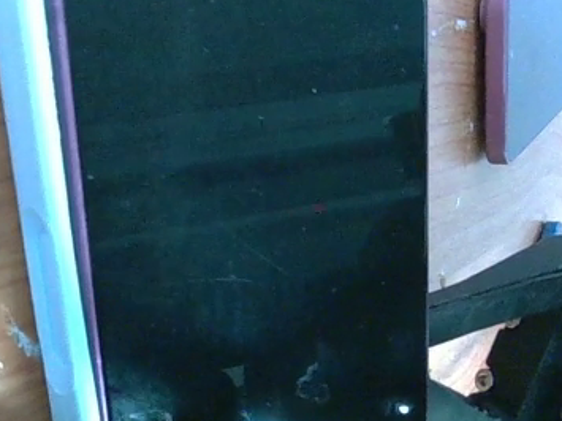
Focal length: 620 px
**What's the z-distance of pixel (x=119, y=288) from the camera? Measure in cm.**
8.2 cm

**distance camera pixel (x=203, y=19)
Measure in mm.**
93 mm

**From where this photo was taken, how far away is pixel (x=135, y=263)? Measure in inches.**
3.3 in

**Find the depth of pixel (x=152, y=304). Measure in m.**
0.085 m

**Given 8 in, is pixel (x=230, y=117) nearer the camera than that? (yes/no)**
yes

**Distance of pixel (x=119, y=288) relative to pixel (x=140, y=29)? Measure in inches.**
1.4 in

